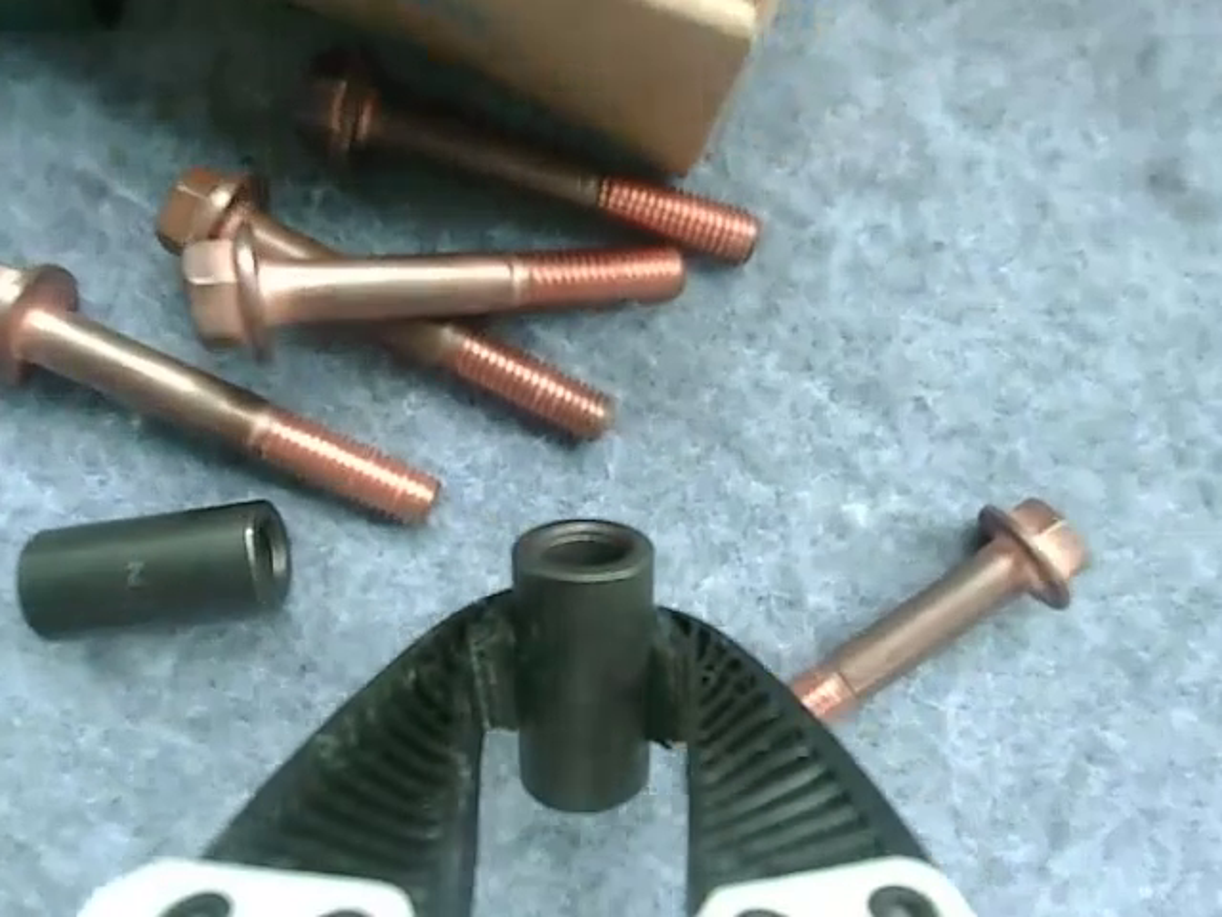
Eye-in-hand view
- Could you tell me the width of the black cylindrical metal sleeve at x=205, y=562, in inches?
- About 0.6 inches.
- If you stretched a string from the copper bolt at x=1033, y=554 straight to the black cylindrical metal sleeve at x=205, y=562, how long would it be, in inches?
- About 5.0 inches.
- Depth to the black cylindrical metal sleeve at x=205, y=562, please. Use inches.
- About 5.0 inches.
